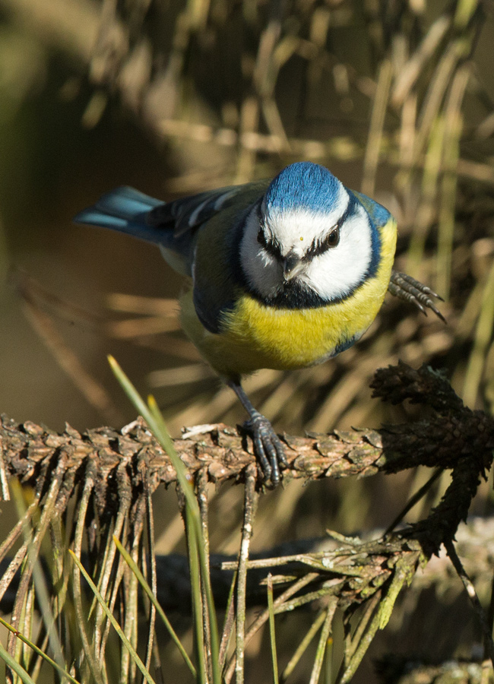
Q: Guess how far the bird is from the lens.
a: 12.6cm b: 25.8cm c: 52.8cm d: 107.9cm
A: b
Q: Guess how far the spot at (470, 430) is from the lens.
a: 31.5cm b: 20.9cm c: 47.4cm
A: b
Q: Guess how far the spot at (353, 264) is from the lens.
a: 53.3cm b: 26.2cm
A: b
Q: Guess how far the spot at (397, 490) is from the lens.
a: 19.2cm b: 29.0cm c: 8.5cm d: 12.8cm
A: b
